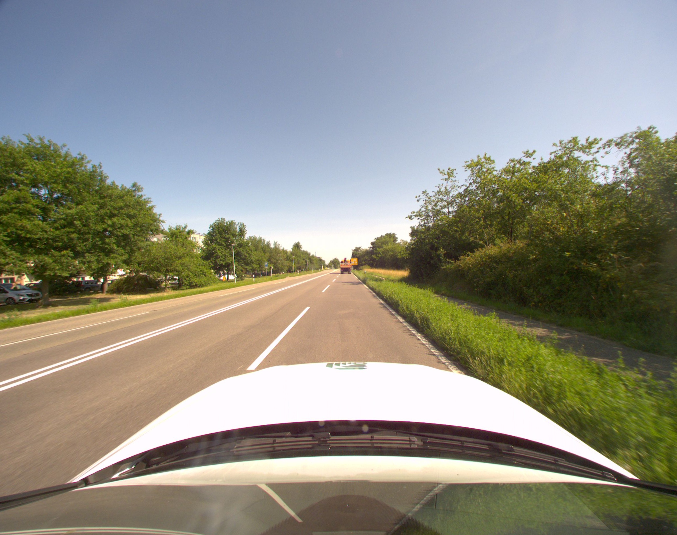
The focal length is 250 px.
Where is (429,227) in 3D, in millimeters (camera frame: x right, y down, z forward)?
(7171, -3190, 21155)

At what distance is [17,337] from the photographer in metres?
6.68

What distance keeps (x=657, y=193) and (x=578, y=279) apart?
2.85 metres

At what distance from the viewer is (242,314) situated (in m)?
8.41

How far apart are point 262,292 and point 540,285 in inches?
561

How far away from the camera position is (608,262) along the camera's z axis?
6511 mm

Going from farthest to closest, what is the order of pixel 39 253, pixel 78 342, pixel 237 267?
pixel 237 267
pixel 39 253
pixel 78 342

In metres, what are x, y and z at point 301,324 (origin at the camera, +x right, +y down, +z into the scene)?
(-1.13, 1.56, 6.89)

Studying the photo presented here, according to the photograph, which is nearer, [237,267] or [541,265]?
[541,265]

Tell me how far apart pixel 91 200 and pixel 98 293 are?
767 inches

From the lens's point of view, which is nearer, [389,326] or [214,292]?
[389,326]

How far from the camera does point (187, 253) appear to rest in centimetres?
3001

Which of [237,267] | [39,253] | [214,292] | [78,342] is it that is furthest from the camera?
[237,267]

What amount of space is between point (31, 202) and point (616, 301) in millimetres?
25961

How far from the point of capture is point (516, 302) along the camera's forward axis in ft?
31.6

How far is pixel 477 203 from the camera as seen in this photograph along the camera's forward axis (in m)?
17.9

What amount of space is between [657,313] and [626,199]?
675 centimetres

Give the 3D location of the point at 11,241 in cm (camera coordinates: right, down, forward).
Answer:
(-2031, -149, 1552)

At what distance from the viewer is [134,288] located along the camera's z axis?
28.9 metres

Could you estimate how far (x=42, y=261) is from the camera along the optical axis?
14.3m

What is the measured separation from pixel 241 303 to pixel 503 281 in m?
11.4

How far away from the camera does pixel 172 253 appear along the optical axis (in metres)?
26.5

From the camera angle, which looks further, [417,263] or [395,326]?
[417,263]
